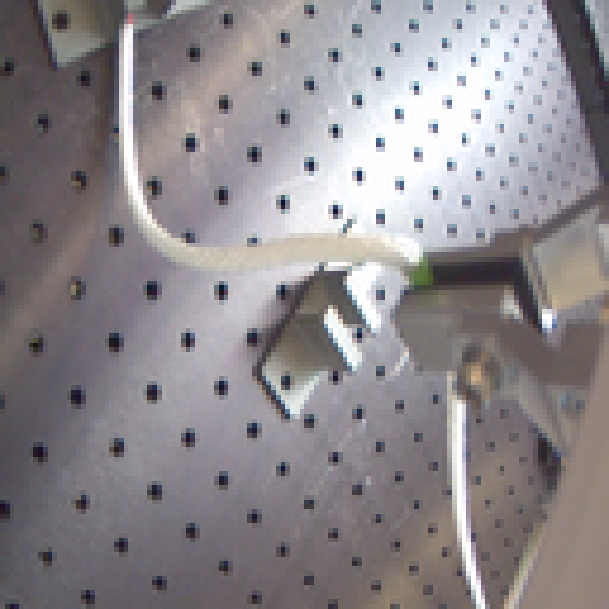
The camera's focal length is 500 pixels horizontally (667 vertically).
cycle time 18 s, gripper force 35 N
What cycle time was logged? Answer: The logged cycle time was 18 s.
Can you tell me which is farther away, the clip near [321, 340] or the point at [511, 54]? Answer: the point at [511, 54]
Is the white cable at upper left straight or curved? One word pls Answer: Curved
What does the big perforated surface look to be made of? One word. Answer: Metal
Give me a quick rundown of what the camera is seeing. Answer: The view is of a shiny grey surface covered in rows of small dark holes, with angular grey fixtures on it. A white cable curves from the top left to a part with a green end near the right, and another white cable runs down toward the bottom. The image is a bit blurry and there's a bright glare toward the upper right.
